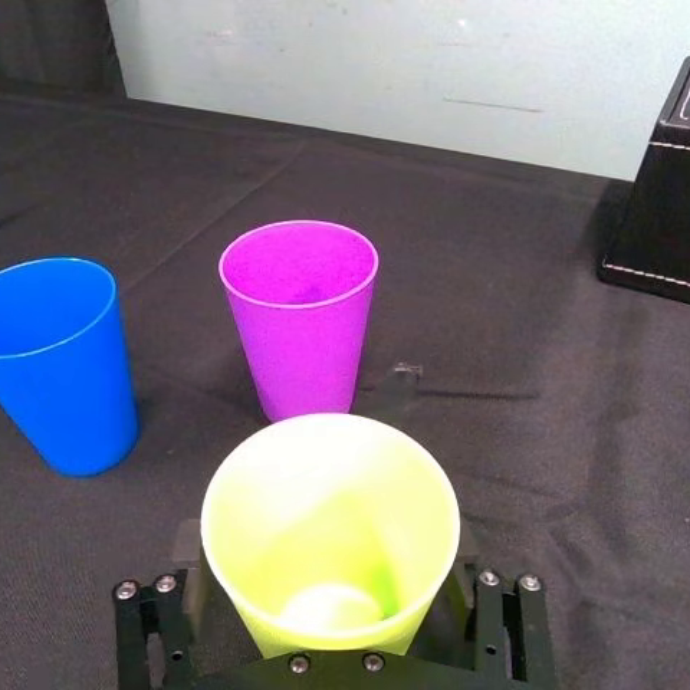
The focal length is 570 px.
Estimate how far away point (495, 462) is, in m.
0.25
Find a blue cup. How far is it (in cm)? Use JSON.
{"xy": [36, 329], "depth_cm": 25.1}
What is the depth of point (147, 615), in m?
0.15
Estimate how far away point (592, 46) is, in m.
0.61
